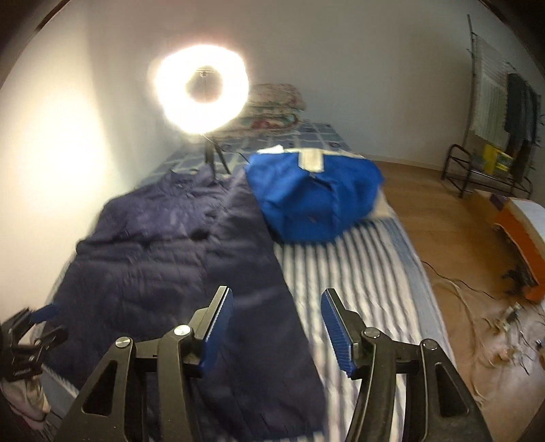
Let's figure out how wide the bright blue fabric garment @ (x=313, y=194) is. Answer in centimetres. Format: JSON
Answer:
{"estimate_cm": 26.8}
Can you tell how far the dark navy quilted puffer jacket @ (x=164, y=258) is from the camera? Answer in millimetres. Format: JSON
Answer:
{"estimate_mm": 394}
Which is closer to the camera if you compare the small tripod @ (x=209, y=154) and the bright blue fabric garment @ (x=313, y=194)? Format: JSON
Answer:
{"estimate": "bright blue fabric garment"}
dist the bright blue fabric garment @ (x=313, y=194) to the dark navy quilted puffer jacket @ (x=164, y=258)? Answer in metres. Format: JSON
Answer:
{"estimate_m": 0.339}
